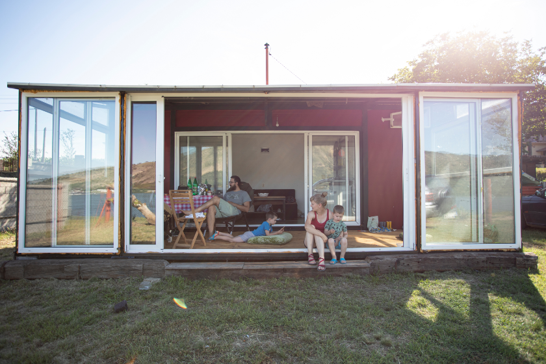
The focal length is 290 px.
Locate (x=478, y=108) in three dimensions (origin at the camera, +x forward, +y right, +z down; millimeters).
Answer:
(3773, 2704, -961)

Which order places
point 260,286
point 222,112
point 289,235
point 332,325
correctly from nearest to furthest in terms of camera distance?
point 332,325 < point 260,286 < point 289,235 < point 222,112

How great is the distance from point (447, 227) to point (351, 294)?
1733mm

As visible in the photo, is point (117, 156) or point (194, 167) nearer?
point (117, 156)

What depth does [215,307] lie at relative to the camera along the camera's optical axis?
8.98 ft

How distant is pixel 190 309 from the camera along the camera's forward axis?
268cm

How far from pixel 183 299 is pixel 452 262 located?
325 cm

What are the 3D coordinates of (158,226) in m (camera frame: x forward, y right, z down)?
(3.67, -1.46, 0.57)

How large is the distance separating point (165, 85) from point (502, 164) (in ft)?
14.4

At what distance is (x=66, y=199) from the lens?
3584 mm

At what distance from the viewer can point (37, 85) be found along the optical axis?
3.47m

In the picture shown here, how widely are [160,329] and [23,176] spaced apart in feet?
8.98

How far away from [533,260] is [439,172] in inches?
63.2

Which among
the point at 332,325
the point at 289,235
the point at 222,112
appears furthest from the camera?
the point at 222,112

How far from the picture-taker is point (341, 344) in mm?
2098

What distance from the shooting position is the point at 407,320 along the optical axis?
2.45m

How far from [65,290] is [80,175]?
136cm

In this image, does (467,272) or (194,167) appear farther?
(194,167)

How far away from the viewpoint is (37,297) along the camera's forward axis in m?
3.02

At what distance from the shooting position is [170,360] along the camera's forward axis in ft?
6.33

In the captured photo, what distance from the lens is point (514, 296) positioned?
2.90 metres

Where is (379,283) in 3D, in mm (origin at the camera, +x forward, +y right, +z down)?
(3346, 1246, 1178)
